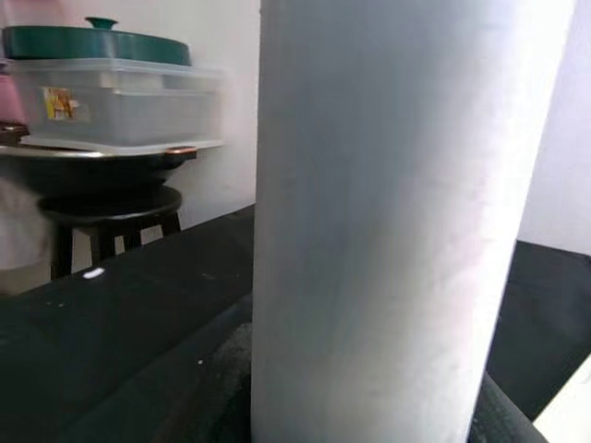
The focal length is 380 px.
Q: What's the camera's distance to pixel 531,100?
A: 50 mm.
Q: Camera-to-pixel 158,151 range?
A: 702 mm.
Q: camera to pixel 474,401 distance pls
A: 61 mm.
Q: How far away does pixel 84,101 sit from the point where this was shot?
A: 674 mm.
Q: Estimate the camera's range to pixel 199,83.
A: 758 mm.
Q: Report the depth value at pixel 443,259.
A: 53 mm.
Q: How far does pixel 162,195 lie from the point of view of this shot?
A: 807 mm.
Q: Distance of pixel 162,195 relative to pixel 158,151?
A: 133 mm.
